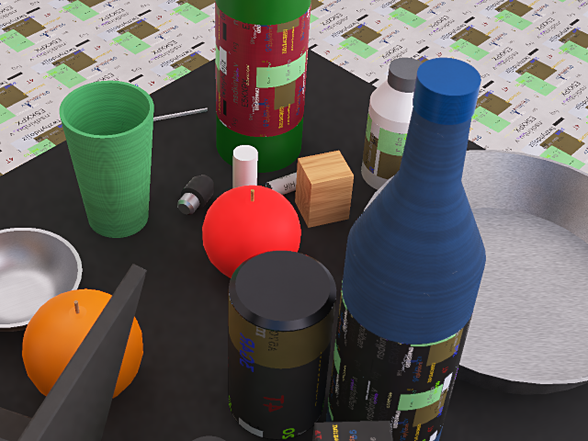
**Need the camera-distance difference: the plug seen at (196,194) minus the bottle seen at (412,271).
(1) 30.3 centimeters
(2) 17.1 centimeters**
1

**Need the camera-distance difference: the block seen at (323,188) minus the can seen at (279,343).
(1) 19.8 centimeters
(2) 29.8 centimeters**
1

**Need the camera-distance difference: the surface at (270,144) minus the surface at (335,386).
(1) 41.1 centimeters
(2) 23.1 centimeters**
2

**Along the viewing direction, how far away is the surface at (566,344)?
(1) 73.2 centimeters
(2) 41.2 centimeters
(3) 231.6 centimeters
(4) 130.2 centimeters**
1

